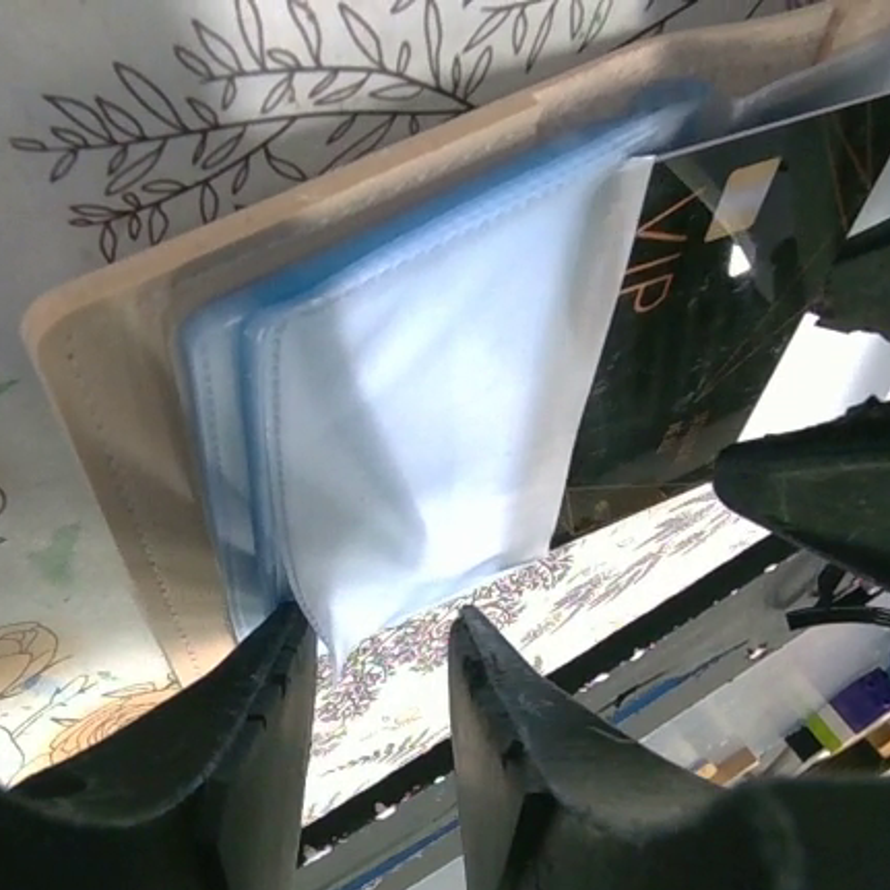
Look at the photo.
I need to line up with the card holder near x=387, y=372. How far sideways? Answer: right by 0.2 cm
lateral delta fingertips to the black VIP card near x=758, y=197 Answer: right by 5.2 cm
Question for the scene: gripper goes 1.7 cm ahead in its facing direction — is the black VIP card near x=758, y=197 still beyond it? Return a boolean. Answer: true
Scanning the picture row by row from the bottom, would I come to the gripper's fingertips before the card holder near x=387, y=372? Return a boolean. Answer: true
